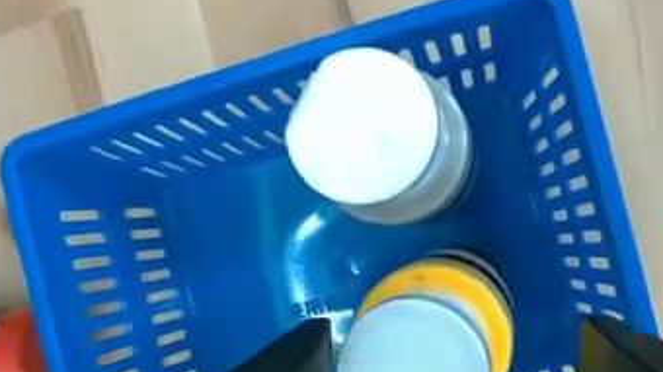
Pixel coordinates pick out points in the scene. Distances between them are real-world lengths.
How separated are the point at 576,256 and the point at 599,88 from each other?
0.056m

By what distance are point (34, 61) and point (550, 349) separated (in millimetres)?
207

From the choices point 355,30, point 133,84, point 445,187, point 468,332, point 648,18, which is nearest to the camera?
point 468,332

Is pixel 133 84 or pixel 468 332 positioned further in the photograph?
pixel 133 84

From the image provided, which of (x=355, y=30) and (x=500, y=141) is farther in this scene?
(x=500, y=141)

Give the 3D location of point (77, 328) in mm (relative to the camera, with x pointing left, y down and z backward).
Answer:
(69, 39, -180)

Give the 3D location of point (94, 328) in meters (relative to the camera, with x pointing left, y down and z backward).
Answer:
(0.066, 0.040, -0.185)

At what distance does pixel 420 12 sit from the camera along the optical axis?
0.496 feet

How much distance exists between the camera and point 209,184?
0.733ft

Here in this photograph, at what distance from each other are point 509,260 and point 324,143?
0.351 feet

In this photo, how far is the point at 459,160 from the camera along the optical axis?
12.7 cm

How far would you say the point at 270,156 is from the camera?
217mm

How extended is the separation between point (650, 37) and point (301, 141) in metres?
0.135

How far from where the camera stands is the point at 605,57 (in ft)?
0.635

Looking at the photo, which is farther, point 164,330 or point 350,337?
point 164,330

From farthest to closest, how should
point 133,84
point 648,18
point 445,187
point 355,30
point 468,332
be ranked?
point 133,84 → point 648,18 → point 355,30 → point 445,187 → point 468,332

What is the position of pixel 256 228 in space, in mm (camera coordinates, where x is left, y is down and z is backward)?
(25, 15, -219)

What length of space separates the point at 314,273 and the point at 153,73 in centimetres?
9.1

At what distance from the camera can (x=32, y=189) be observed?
181 mm

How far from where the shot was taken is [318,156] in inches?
4.36

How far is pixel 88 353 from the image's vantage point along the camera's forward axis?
0.593 ft

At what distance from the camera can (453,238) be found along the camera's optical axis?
0.657ft

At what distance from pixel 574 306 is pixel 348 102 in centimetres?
11.5
